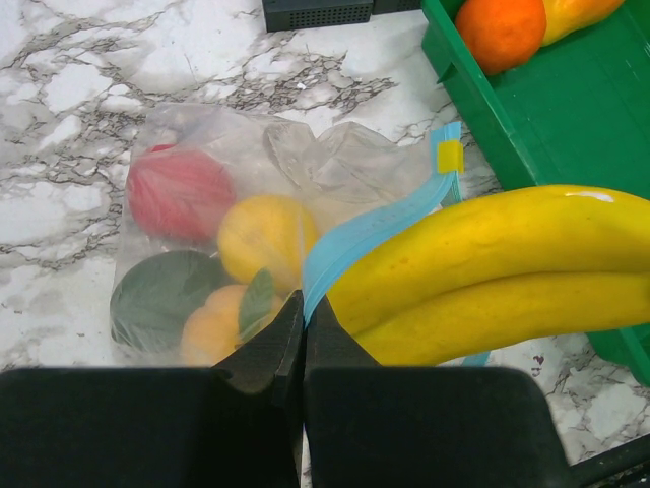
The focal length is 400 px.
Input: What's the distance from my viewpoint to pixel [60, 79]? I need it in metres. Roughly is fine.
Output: Around 0.35 m.
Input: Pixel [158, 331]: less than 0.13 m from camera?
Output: No.
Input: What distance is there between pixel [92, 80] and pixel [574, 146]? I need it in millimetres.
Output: It's about 454 mm.
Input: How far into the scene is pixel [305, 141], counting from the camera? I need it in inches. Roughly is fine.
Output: Approximately 14 in.
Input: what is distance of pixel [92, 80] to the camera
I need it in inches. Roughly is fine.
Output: I'd estimate 14 in.
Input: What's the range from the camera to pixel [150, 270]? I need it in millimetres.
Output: About 315 mm.
